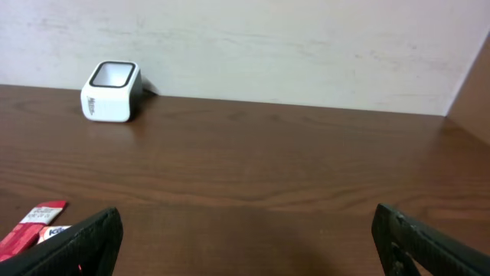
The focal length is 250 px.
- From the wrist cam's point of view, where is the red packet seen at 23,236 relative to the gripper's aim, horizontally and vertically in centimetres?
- 22.4 centimeters to the left, 12.5 centimeters down
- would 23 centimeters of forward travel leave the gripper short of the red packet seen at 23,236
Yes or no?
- No
